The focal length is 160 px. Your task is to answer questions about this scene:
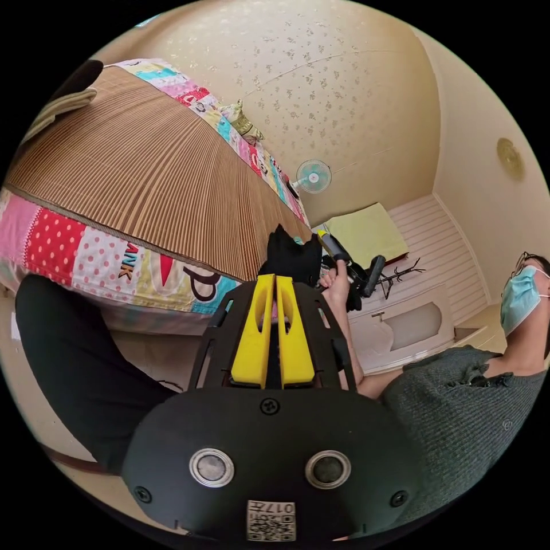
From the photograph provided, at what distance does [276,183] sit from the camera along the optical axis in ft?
4.647

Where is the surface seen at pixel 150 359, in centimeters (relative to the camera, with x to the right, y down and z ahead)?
(-78.2, 48.6, 74.5)

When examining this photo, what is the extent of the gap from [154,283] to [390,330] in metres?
2.911

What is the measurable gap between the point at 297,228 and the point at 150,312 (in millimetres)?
1273

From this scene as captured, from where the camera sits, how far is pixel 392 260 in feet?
7.692

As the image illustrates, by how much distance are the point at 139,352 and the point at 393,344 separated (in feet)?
10.154

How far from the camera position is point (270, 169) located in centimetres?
143.2

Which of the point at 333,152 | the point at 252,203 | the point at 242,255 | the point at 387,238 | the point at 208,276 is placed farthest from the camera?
the point at 387,238

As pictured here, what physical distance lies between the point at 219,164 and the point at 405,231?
135.37 inches

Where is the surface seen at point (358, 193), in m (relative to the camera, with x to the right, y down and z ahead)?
(1.441, -1.542, 2.403)

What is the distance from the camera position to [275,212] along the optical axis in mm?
1060

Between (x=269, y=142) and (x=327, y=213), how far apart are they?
1702 mm

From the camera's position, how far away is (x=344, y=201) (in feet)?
8.393

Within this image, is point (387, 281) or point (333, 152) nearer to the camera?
point (333, 152)

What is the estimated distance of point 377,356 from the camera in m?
2.160

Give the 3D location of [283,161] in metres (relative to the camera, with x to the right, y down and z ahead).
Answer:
(0.084, -1.576, 1.806)

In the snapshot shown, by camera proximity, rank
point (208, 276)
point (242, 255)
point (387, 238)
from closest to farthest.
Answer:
point (208, 276) → point (242, 255) → point (387, 238)

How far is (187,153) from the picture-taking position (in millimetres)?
460

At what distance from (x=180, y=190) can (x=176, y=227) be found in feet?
0.489

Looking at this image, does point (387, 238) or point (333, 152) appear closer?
point (333, 152)

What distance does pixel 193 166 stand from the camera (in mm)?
479

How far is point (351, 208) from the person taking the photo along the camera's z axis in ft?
8.921
